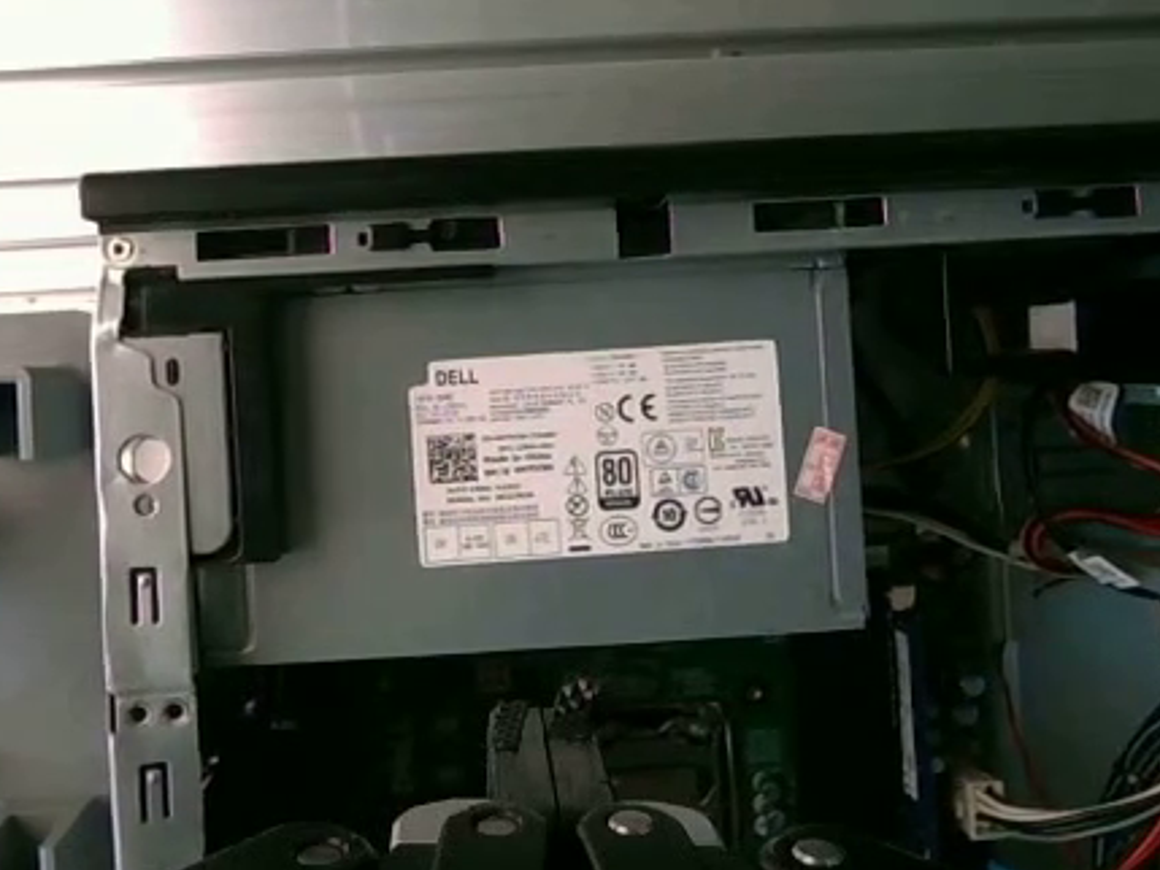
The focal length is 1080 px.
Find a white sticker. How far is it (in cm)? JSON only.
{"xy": [590, 452], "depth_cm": 22.3}
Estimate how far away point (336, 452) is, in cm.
22.2
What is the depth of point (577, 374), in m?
0.224
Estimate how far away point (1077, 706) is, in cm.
37.3
